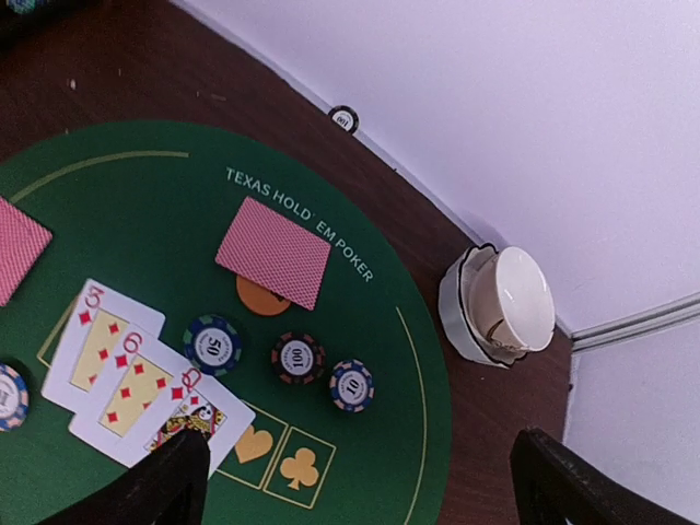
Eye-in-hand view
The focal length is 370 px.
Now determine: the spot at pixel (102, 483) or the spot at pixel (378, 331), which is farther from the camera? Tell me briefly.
The farther one is the spot at pixel (378, 331).
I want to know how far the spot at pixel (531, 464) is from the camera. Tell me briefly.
The spot at pixel (531, 464) sits about 8.6 centimeters away.
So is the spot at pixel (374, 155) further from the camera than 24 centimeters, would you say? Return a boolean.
true
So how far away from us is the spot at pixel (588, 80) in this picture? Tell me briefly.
Looks like 28.5 centimeters.
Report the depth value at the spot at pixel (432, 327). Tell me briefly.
Depth: 37.6 centimeters.
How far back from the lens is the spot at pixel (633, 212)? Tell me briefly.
36.6 centimeters.
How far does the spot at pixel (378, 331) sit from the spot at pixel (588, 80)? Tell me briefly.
About 32.3 centimeters, straight-line.
